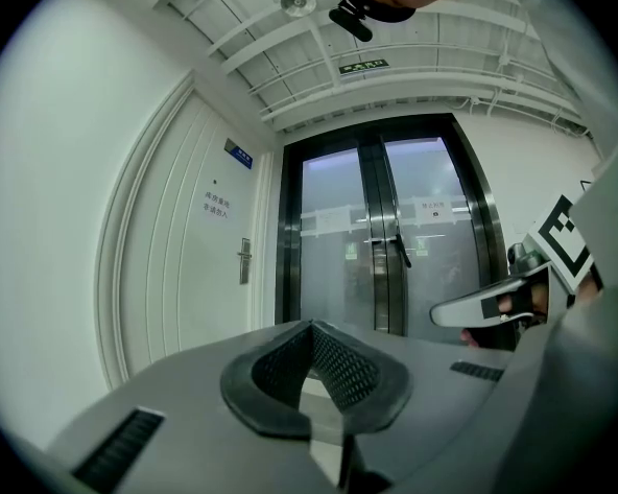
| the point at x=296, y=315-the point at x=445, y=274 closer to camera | The point at x=445, y=274 |
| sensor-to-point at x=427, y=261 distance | 1.03 metres |
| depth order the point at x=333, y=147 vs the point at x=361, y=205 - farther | The point at x=333, y=147 |
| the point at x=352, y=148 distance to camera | 1.45 metres |
